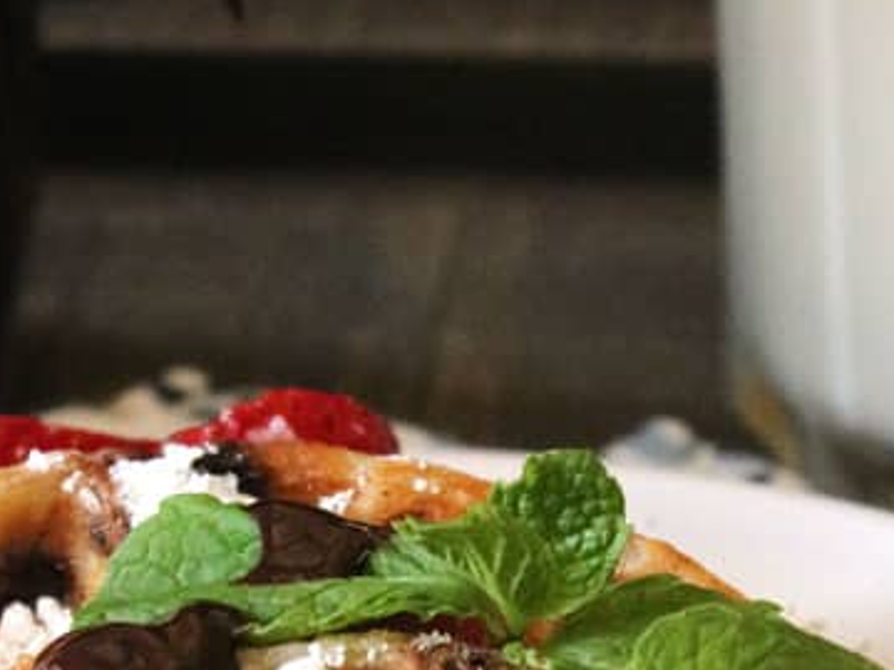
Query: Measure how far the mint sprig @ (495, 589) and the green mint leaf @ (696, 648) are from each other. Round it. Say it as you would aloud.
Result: Two centimetres
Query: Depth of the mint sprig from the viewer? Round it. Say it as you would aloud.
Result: Fifty centimetres
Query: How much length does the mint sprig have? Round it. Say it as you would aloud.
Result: Seven centimetres
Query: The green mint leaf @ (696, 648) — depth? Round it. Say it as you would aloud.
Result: Forty-nine centimetres
